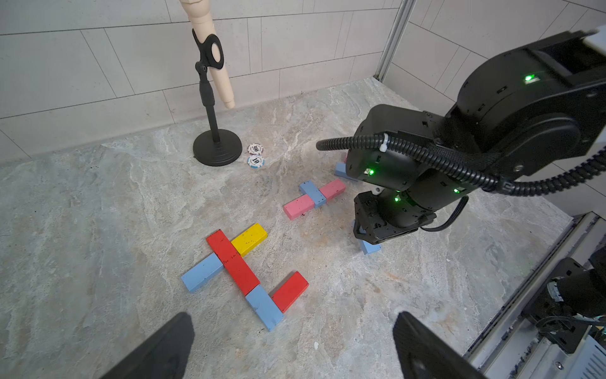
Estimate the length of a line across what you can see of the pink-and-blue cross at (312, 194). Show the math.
Real span ≈ 6.3 cm
Opposite edges: (306, 181), (319, 207)
Span in the image = sqrt((319 - 306)^2 + (207 - 181)^2) = 29 px
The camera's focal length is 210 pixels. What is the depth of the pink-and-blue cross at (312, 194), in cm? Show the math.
Distance from the camera = focal length * real span / span in the image = 210 * 6.3 / 29 = 45.6 cm
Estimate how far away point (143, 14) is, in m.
0.42
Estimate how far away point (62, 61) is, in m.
0.41
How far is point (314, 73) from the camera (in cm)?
72.4
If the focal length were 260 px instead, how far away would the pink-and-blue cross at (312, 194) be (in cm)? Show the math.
Distance from the camera = focal length * real span / span in the image = 260 * 6.3 / 29 = 56.5 cm
